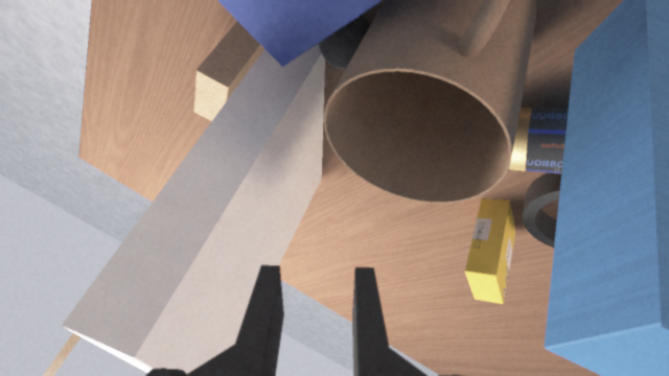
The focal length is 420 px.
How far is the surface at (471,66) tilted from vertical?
Approximately 0 degrees.
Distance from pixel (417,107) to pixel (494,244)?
Approximately 16.0 cm.
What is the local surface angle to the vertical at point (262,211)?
Approximately 0 degrees.
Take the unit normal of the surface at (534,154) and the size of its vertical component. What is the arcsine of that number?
Approximately 70 degrees.
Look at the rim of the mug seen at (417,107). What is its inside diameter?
Approximately 9.5 cm.
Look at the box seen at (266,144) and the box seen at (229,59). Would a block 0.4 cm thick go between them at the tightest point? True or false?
True.
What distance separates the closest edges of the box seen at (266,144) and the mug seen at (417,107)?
Approximately 5.8 cm.
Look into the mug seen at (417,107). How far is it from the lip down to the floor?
Approximately 11.4 cm.
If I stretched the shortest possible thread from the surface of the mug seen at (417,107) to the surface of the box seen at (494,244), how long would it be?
Approximately 14.6 cm.
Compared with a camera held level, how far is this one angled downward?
Approximately 31 degrees.
